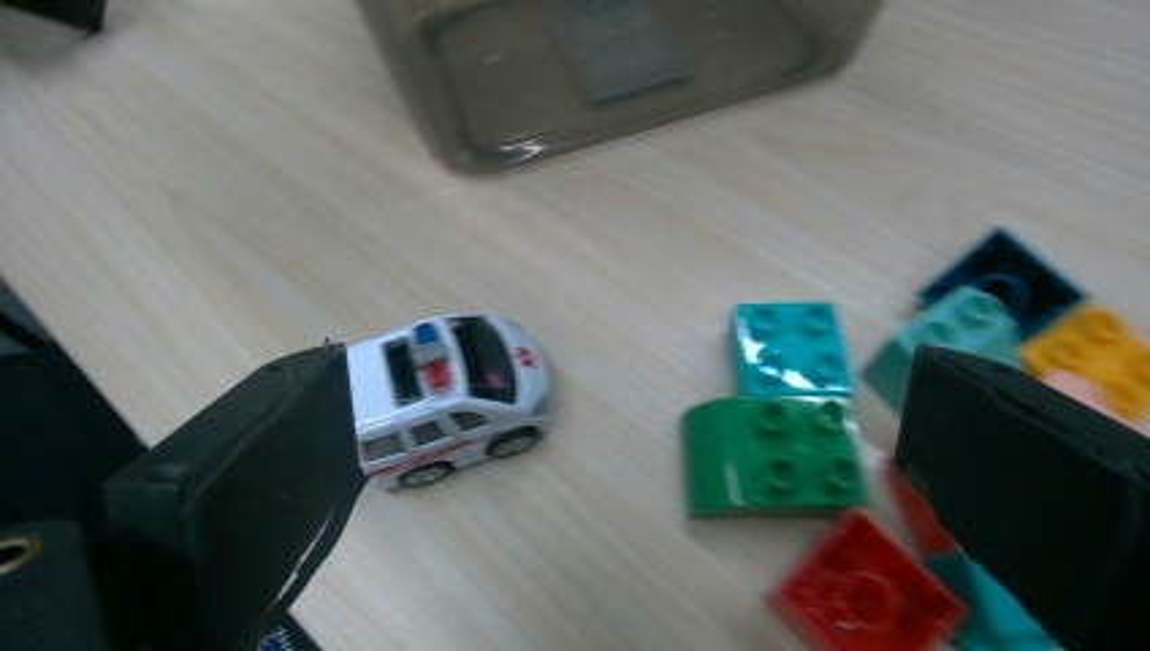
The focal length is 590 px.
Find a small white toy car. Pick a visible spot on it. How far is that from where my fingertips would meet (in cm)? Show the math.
Where the fingertips would meet: pixel (620, 359), depth ≈ 11.2 cm
Small white toy car: pixel (448, 375), depth ≈ 16.3 cm
Ahead = object depth − fingertip depth = 16.3 − 11.2 = 5.1 cm
Right of the fingertips ≈ -4.3 cm
Down from the fingertips ≈ 0.7 cm
Straight-line distance = √(ahead² + right² + down²) = √(5.1² + (-4.3)² + 0.7²) = 6.7 cm
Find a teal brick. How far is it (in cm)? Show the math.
Pixel: (793, 362)
Edges: (733, 349), (844, 349)
Size in the image = 844 − 733 = 111 px
Actual size ≈ 3.3 cm
Depth = focal length × actual size / size in the image = 590 × 3.3 / 111 = 17.5 cm
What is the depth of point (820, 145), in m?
0.244
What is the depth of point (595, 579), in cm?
17.0
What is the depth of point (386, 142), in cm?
25.9
